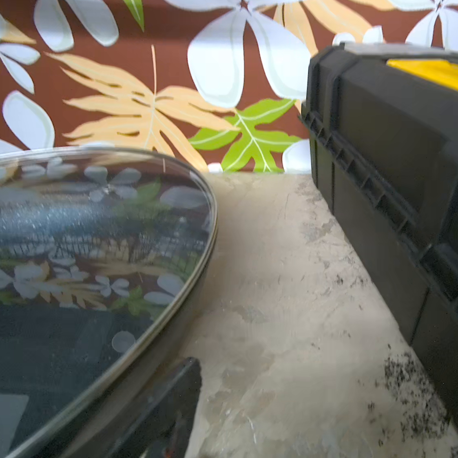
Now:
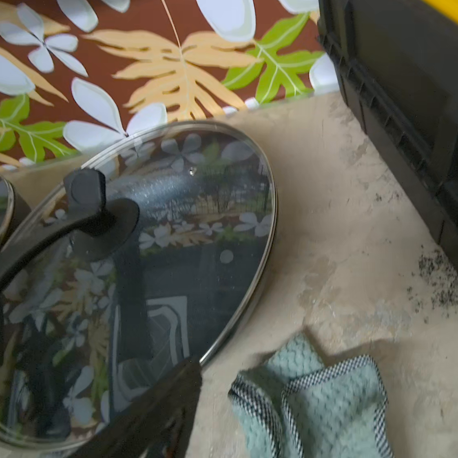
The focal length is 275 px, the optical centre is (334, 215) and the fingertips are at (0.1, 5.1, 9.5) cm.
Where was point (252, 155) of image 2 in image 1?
[200, 206]
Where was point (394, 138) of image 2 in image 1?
[371, 199]
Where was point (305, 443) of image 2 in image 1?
out of view
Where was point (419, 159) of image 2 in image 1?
[402, 220]
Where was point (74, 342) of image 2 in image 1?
out of view
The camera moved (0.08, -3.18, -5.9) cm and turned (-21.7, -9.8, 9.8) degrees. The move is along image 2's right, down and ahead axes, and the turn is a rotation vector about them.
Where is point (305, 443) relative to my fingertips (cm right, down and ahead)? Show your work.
In image 1: out of view, so can't triangulate
Depth ≈ 22.7 cm
Right of the camera ≈ -2.4 cm
Down from the camera ≈ 17.6 cm
Offset = (right, down, depth) - fingertips = (-2.4, 17.6, 22.7) - (0.1, 5.1, 9.5) = (-2.5, 12.5, 13.2) cm
Between the fingers? no
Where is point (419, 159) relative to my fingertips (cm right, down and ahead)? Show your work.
In image 1: (402, 220)
Lens distortion: small
Without the rotation = (402, 220) rotated by (21.7, 9.8, -9.8) degrees = (453, 90)
Parallax in y = 90 - 159 = -69 px
Pixels from centre = 90 - 215 = -125 px
Depth = (focal length × move down - pixels from centre × move ahead) / parallax = (275 × (-3.18) - (-125) × (-5.9)) / (-69) = (-874.5 - 737.5) / (-69) = -1612 / (-69) = 23.4 cm
Right of the camera ≈ 7.3 cm
Down from the camera ≈ -4.4 cm
Offset = (right, down, depth) - fingertips = (7.3, -4.4, 23.4) - (0.1, 5.1, 9.5) = (7.2, -9.5, 13.9) cm
Between the fingers? no
